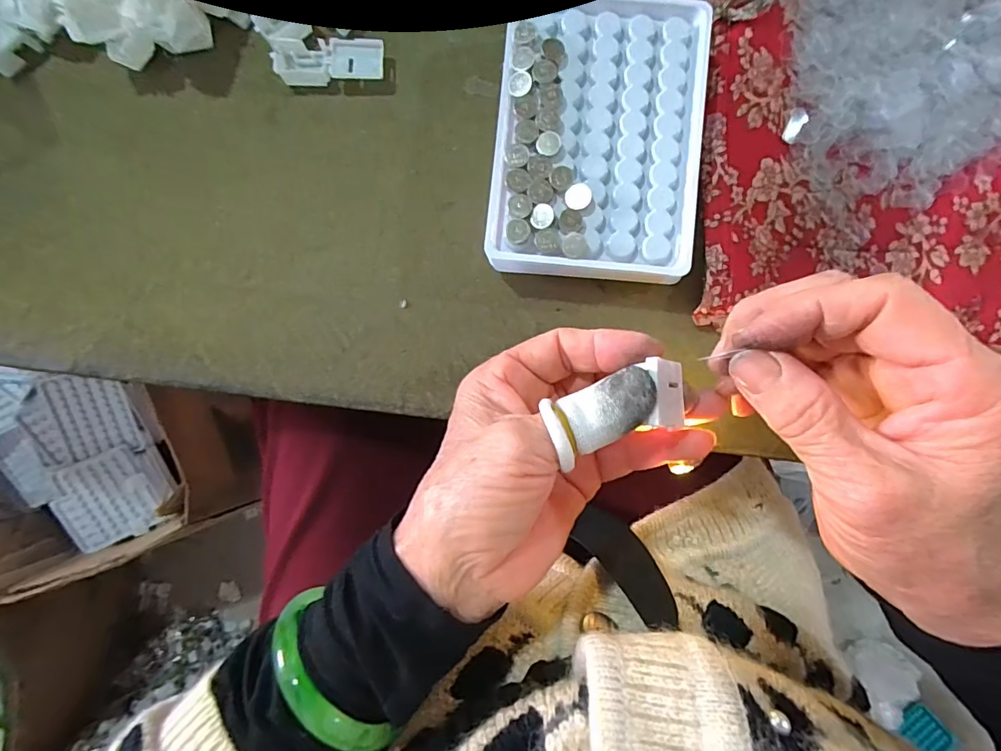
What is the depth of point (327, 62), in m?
0.251
